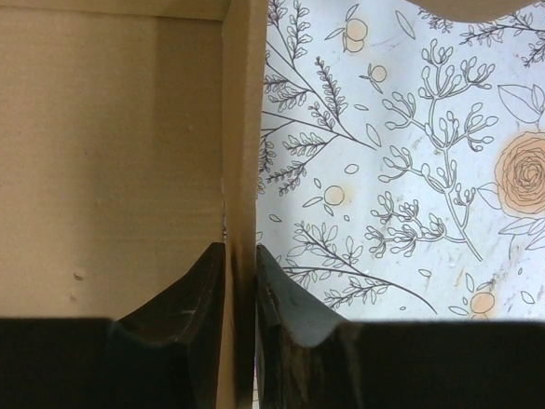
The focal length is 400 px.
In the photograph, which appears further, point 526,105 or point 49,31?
point 526,105

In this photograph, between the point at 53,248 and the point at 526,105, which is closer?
the point at 53,248

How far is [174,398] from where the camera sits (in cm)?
5.5

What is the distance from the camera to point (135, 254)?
163 mm

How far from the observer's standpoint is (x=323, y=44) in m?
0.169

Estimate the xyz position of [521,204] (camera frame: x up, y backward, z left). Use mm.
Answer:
(0, -199, -117)

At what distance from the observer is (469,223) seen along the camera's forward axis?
0.641 feet

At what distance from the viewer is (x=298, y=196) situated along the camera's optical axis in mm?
176

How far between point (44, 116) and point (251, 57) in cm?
8.3

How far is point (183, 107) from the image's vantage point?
15.9cm

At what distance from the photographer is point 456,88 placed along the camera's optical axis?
0.603ft

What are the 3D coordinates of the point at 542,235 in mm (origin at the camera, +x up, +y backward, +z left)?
(-15, -205, -130)

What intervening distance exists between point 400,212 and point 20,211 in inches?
6.33

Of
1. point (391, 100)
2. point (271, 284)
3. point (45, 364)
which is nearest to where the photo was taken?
point (45, 364)

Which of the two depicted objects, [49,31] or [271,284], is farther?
[49,31]

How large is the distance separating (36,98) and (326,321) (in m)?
0.137

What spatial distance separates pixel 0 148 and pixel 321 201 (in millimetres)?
132

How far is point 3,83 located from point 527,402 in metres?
0.175

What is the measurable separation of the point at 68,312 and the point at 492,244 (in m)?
0.195

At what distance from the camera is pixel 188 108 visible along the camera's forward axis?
0.159 metres

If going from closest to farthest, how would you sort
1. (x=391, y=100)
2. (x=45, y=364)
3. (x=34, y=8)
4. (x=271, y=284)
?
(x=45, y=364), (x=271, y=284), (x=34, y=8), (x=391, y=100)

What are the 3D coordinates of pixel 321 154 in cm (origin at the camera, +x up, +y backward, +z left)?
(2.2, -17.6, -2.1)

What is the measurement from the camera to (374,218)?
185 mm
